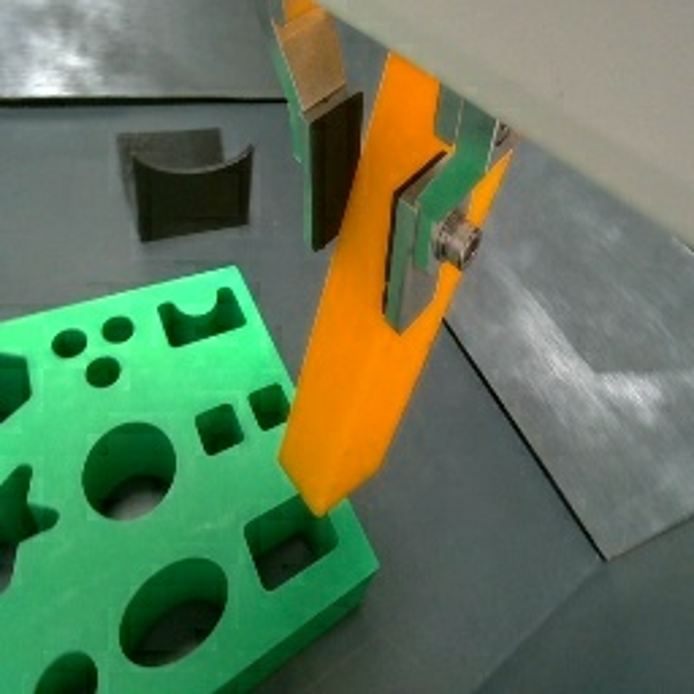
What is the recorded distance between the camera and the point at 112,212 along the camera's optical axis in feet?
1.50

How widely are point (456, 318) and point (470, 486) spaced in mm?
155

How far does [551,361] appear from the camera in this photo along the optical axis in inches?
16.51

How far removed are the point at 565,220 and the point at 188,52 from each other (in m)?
0.53

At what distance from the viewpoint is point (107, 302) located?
0.33 metres

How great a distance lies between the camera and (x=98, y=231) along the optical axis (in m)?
0.43

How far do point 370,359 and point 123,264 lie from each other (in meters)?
0.35

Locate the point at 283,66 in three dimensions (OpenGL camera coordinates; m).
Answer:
(-0.016, 0.060, -0.119)

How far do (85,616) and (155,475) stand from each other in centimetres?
10.1

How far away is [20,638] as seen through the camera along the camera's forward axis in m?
0.20

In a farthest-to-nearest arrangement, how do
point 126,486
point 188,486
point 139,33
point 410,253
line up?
point 139,33 > point 126,486 > point 188,486 > point 410,253

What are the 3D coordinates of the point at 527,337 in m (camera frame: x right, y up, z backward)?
(0.194, 0.009, -0.436)

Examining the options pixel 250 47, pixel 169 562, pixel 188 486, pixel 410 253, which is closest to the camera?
pixel 410 253

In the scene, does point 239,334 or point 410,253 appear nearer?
point 410,253

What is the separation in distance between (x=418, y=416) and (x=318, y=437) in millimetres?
239

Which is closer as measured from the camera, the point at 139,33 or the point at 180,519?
the point at 180,519

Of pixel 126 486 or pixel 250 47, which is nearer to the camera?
pixel 126 486

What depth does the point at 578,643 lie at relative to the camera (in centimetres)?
26.9

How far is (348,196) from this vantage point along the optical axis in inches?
5.96

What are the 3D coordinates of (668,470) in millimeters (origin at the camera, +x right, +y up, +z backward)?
(280, -77, -357)

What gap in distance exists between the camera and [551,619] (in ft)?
1.05

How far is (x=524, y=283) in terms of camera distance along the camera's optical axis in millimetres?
451

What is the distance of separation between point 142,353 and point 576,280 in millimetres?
407
